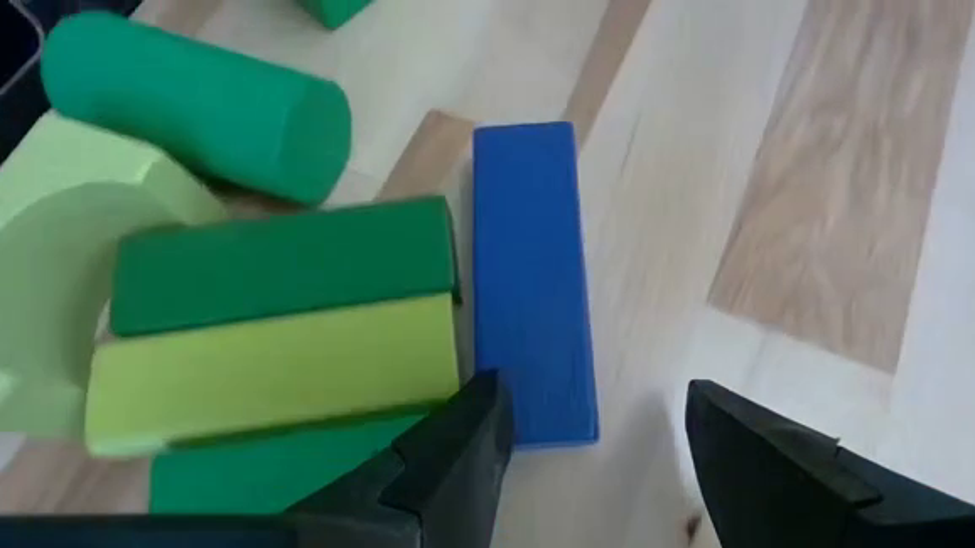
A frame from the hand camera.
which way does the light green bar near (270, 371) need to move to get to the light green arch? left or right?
Left.
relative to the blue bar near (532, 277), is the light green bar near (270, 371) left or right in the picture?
Left.
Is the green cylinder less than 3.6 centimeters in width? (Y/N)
Y.
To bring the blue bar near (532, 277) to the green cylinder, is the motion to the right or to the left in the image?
Left.
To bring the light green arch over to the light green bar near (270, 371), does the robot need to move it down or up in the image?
Down.
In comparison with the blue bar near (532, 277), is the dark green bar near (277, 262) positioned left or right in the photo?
Left.
